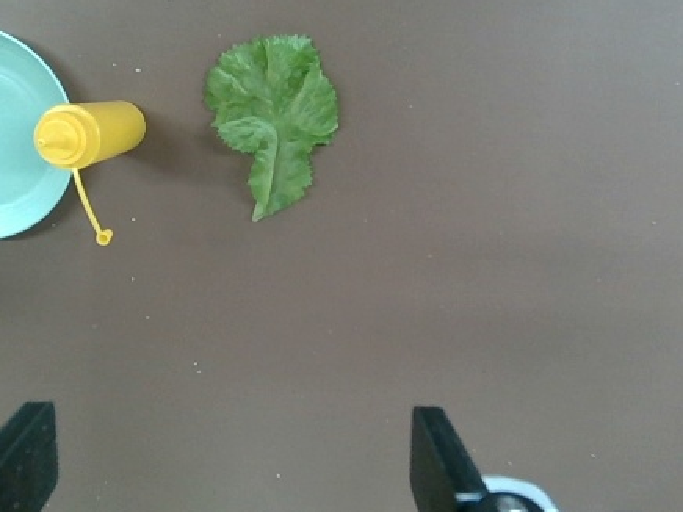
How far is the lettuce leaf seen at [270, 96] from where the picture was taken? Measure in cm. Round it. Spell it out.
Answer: Fifty-five centimetres.
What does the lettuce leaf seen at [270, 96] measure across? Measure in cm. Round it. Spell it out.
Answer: Eleven centimetres.
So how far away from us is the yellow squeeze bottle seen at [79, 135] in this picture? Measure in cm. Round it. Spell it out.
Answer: Forty-two centimetres.
